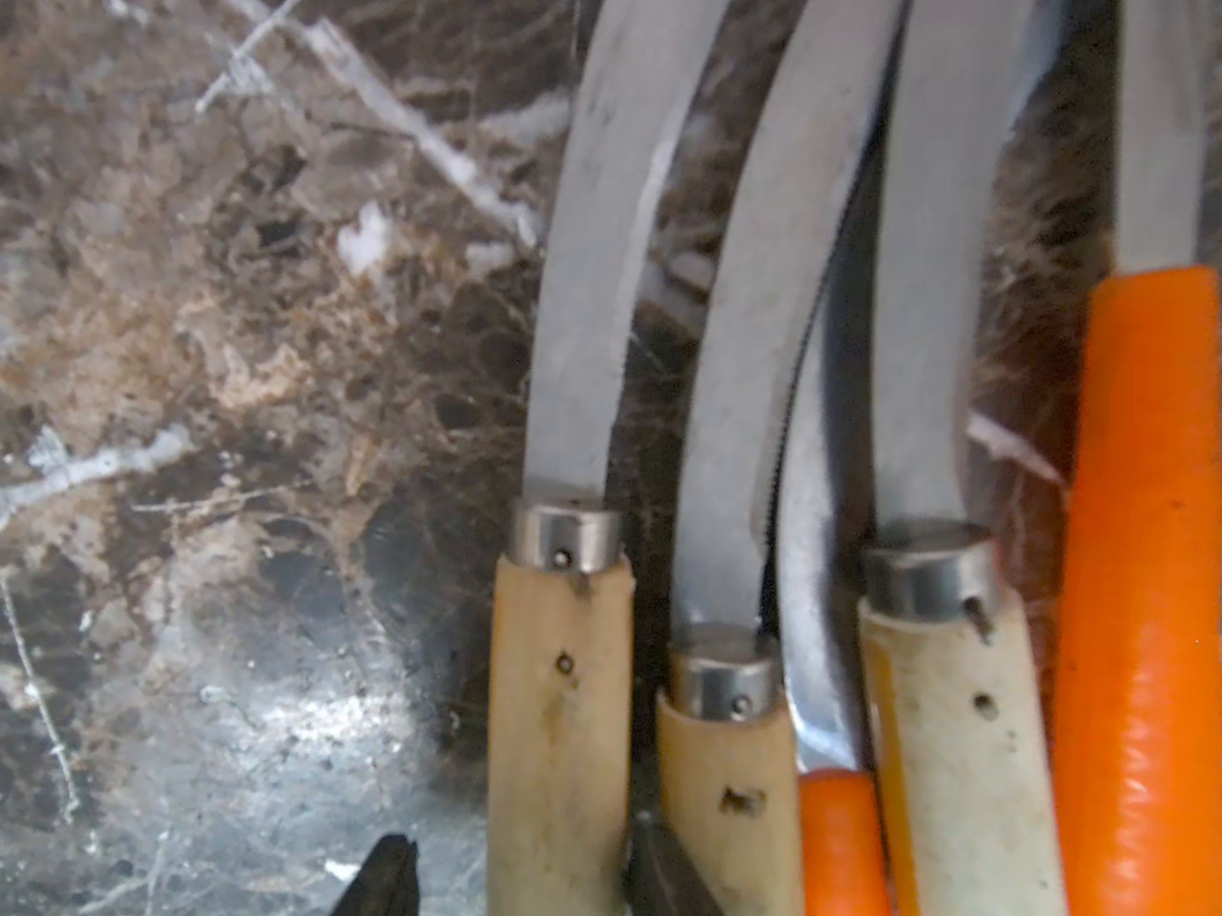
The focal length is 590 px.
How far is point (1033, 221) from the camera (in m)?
0.085
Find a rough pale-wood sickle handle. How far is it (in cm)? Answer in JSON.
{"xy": [559, 614], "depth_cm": 7.9}
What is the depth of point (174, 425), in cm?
9.5
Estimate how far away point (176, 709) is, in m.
0.106
